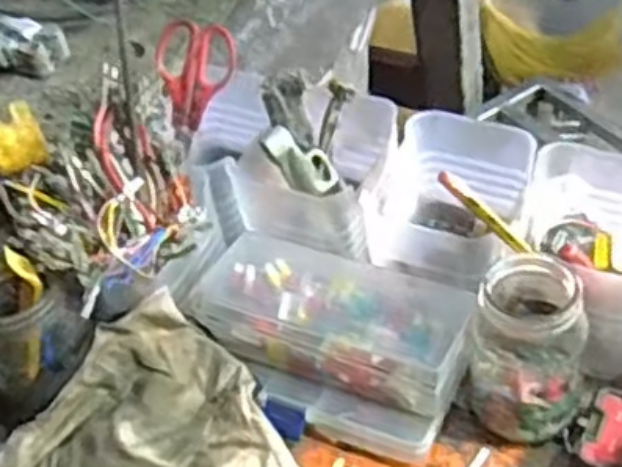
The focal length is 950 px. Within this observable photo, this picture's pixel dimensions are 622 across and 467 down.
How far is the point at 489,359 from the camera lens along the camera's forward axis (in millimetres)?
520

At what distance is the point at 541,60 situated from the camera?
1.376 metres

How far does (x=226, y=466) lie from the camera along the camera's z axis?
512 mm

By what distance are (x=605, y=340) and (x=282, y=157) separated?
228 millimetres

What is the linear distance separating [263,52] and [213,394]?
33.0 cm

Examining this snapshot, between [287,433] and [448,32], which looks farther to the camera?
[448,32]

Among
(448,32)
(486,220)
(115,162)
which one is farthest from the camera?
(448,32)

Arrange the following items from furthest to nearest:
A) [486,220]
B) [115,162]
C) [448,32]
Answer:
[448,32], [115,162], [486,220]

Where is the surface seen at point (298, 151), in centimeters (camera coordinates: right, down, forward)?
(-0.7, -5.2, 60.4)

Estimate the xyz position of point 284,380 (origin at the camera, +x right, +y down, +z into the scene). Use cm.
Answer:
(-1.5, 8.7, 56.2)

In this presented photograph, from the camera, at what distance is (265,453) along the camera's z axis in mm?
517

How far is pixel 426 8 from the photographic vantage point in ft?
3.909

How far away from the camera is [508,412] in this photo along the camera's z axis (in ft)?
1.691

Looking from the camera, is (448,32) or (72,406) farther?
(448,32)

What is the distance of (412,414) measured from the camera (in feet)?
1.734

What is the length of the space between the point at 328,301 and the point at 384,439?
0.093m

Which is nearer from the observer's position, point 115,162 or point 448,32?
point 115,162

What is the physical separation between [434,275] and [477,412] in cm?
8.5

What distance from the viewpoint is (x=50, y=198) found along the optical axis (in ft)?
1.843

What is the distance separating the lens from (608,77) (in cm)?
138.0

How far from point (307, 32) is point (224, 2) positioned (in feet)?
0.281

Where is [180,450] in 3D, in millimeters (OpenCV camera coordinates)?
(-73, 122, 532)
